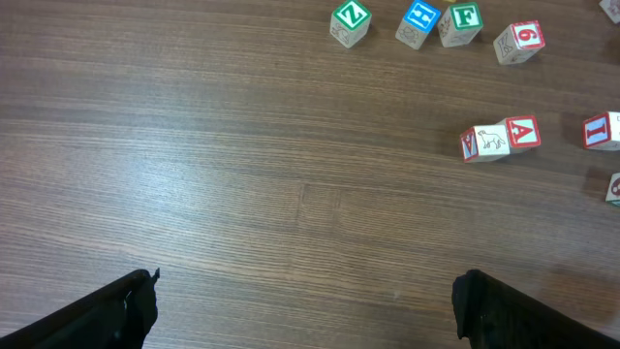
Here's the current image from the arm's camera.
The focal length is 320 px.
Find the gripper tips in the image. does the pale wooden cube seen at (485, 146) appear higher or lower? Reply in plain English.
In the image, the pale wooden cube seen at (485, 146) appears higher than the gripper tips.
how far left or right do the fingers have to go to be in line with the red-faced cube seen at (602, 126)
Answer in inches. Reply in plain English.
The lateral move that lines the hand up with the red-faced cube seen at (602, 126) is 11.0 inches to the right.
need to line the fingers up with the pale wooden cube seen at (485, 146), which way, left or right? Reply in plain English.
Horizontally, the pale wooden cube seen at (485, 146) is offset from the gripper to the right.
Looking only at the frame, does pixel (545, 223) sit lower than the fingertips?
No.
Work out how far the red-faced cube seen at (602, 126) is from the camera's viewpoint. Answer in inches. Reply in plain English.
By my estimate, the red-faced cube seen at (602, 126) is 11.8 inches from the camera.
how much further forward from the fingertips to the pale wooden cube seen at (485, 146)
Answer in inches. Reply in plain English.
The remaining forward travel before the fingers are even with the pale wooden cube seen at (485, 146) is 7.9 inches.
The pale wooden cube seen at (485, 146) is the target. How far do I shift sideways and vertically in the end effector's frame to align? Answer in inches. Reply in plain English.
In the end effector's frame, pointing the fingers straight at the pale wooden cube seen at (485, 146) calls for a shift of 6.3 inches to the right and 1.2 inches down.
